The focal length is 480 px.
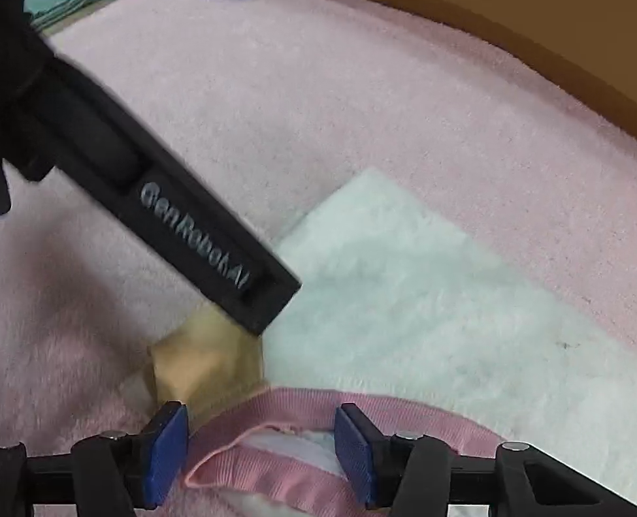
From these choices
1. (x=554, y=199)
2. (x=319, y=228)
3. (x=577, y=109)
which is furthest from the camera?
(x=577, y=109)

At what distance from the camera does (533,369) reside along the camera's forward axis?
174 millimetres

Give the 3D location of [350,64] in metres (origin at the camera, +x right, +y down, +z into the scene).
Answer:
(0.025, -0.139, 0.330)

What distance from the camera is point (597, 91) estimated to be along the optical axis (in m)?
0.297

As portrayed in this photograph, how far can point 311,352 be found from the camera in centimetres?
17.7

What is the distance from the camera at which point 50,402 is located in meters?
0.167

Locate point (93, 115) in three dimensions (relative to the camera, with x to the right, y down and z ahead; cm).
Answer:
(-5.0, -3.4, 10.0)

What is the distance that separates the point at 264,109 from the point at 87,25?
22.2 cm

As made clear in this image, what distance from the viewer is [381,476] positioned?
9.0 centimetres

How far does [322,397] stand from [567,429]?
9.9cm

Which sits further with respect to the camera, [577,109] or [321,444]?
[577,109]

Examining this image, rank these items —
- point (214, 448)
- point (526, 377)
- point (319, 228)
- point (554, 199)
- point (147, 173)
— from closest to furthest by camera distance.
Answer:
point (147, 173)
point (214, 448)
point (526, 377)
point (319, 228)
point (554, 199)

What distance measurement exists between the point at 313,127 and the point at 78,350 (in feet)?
0.598

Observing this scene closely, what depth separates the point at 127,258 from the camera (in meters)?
0.216

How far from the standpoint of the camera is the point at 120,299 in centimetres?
19.9

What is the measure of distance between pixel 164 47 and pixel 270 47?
0.081 metres

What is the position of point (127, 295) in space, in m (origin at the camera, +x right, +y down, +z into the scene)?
(-0.083, 0.015, 0.202)

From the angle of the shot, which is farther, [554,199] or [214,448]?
[554,199]

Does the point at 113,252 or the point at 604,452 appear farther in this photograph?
the point at 113,252

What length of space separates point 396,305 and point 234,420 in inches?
3.06

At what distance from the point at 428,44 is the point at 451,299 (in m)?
0.247

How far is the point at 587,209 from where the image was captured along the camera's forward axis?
0.861 ft

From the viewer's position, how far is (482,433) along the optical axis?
0.156 meters
